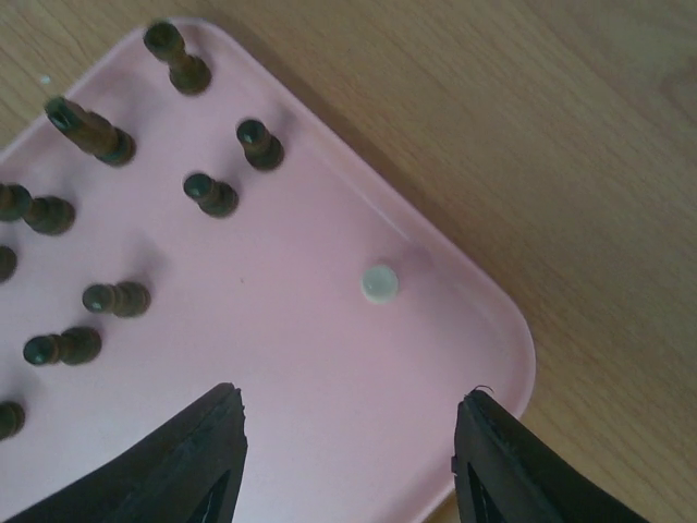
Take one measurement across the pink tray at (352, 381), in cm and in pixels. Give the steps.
Real span ≈ 19.6 cm
Edge pixels: (16, 270), (480, 270)
Span in the image = 480 - 16 = 464 px
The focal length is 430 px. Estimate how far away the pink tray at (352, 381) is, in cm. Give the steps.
Depth = focal length · real span / span in the image = 430 · 19.6 / 464 = 18.2 cm
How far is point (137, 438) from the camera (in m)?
0.174
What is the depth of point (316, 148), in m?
0.182
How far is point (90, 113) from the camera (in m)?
0.162
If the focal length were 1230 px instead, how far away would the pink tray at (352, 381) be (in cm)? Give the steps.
Depth = focal length · real span / span in the image = 1230 · 19.6 / 464 = 52.0 cm
